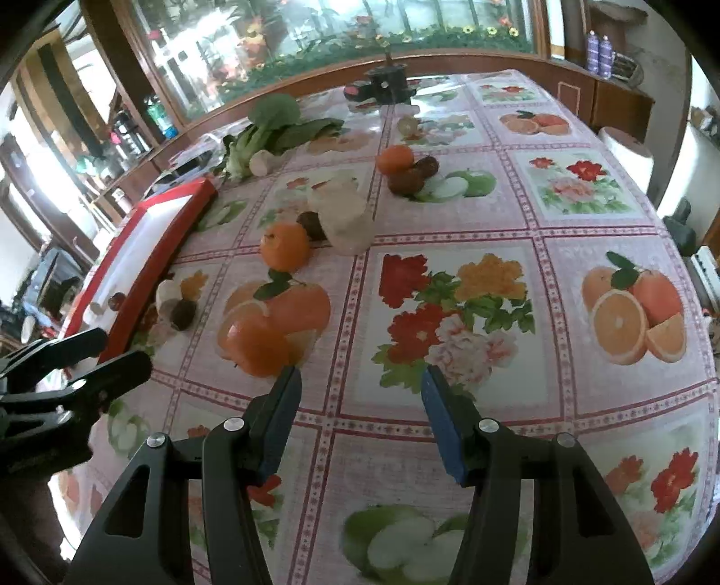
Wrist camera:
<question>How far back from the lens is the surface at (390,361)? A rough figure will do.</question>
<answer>Approx. 14 cm</answer>
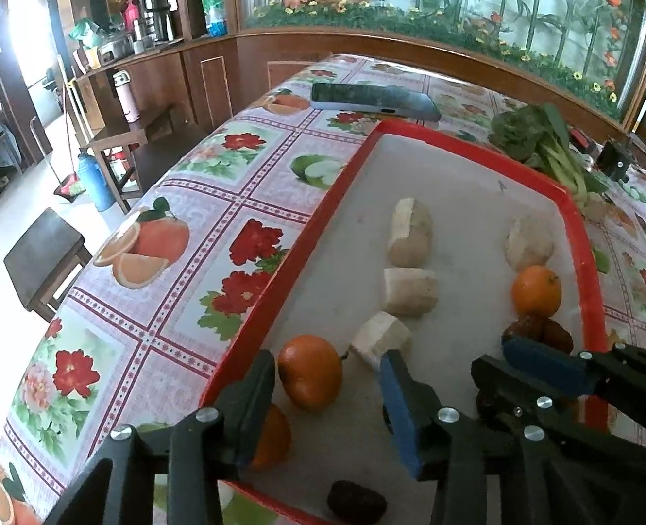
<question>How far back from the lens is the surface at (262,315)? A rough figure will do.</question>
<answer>Approx. 14 cm</answer>
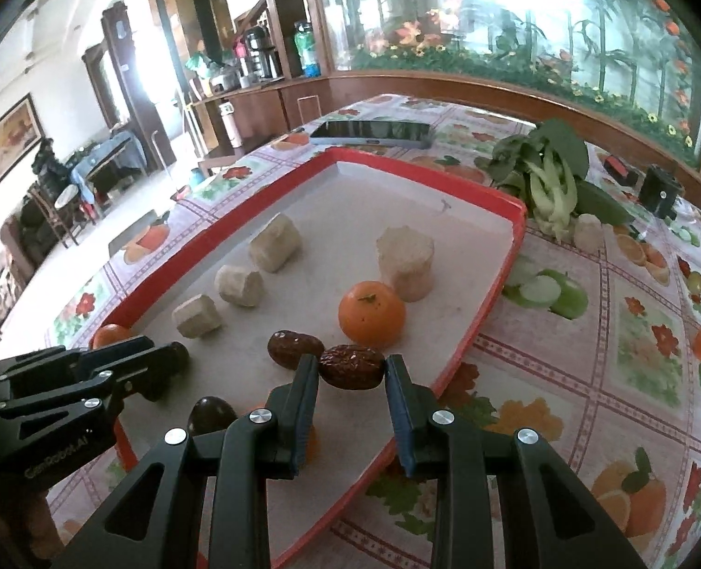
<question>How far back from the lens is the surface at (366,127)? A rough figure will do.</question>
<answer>Approx. 37 cm</answer>
